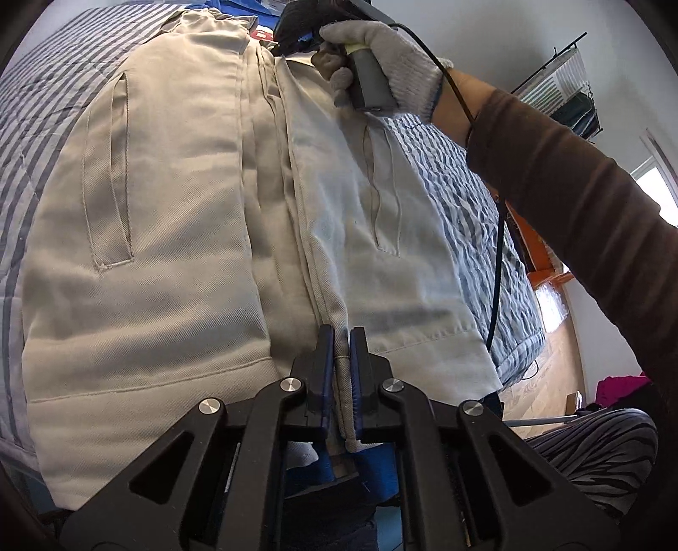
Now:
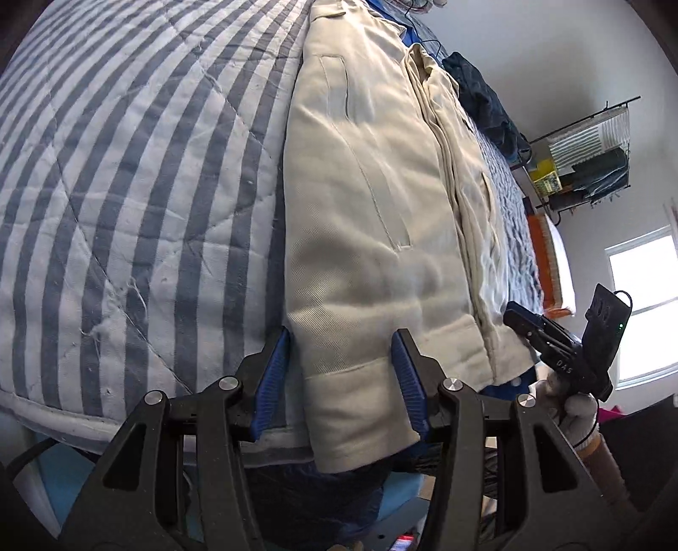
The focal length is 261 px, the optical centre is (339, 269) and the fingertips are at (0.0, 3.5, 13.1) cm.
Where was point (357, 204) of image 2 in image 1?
[63, 230]
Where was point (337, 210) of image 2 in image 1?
[44, 243]
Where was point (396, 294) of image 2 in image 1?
[91, 325]
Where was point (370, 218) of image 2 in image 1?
[75, 241]
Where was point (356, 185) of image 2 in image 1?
[67, 208]
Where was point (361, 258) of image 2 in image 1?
[51, 290]
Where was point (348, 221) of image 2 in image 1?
[51, 252]
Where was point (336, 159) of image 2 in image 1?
[59, 186]
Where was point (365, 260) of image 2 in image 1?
[55, 291]
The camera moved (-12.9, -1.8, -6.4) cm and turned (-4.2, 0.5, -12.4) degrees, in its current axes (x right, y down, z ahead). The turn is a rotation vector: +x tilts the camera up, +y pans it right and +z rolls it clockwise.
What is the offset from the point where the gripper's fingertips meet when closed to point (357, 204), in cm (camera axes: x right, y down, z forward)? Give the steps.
In image 1: (63, 230)
Lens distortion: too large to triangulate
Depth: about 12.6 cm
Right of the camera = (x - centre x) * depth / focal length = (357 - 339) * 12.6 / 261 = 0.9 cm
Down from the camera = (y - centre y) * depth / focal length = (204 - 269) * 12.6 / 261 = -3.1 cm
Offset = (right, down, depth) - fingertips = (0.9, -3.1, 12.6) - (0.0, 3.5, 13.1) = (0.9, -6.6, -0.5) cm
Would the fingertips close on that exact spot? no
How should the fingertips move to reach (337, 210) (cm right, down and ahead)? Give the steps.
In image 1: (44, 243)
Lens distortion: too large to triangulate
Depth: about 11.9 cm
Right of the camera = (x - centre x) * depth / focal length = (337 - 339) * 11.9 / 261 = -0.1 cm
Down from the camera = (y - centre y) * depth / focal length = (210 - 269) * 11.9 / 261 = -2.7 cm
Offset = (right, down, depth) - fingertips = (-0.1, -2.7, 11.9) - (0.0, 3.5, 13.1) = (-0.1, -6.2, -1.2) cm
Would the fingertips close on that exact spot? no
